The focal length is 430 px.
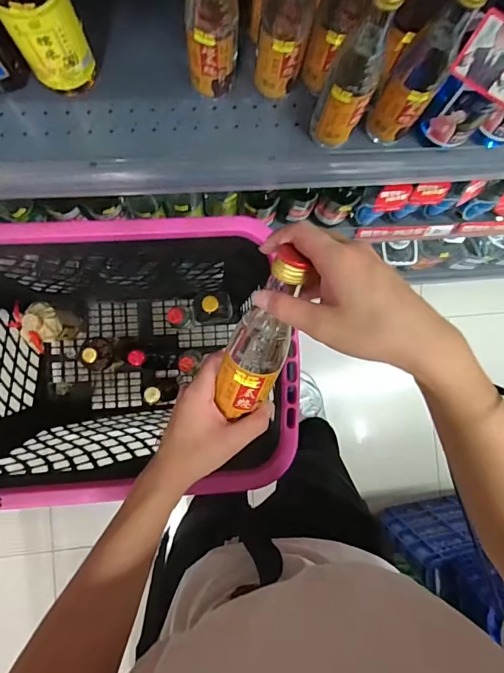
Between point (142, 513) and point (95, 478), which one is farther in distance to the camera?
point (95, 478)

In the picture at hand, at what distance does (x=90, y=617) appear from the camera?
0.348 metres

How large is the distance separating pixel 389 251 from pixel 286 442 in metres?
0.615

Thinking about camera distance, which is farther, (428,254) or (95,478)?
(428,254)

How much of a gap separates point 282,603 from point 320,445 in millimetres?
807

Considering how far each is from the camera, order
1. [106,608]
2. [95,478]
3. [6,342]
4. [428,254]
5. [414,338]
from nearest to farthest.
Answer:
[414,338] < [106,608] < [95,478] < [6,342] < [428,254]

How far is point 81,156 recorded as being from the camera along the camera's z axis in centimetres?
51.5

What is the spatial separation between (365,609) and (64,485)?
0.470m

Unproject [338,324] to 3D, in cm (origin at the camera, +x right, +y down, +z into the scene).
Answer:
(6.1, -0.8, 30.0)

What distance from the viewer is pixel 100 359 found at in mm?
851

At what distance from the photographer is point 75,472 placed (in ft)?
2.137

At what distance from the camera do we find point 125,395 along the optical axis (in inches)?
40.52

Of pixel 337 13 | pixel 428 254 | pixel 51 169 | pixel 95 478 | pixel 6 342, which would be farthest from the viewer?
pixel 428 254

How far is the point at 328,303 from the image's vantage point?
304 millimetres

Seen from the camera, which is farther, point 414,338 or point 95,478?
point 95,478

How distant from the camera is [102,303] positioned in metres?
1.000

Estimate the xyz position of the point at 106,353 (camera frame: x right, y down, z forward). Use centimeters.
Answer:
(-28.2, 3.4, 84.8)

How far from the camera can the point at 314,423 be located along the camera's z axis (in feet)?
3.954

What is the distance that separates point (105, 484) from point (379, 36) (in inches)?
24.72

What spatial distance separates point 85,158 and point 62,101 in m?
0.068

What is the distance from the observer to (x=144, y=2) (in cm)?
53.8

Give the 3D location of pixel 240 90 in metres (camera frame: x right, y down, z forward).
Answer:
(-0.014, -0.305, 0.531)

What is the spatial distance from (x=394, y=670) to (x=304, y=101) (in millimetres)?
556
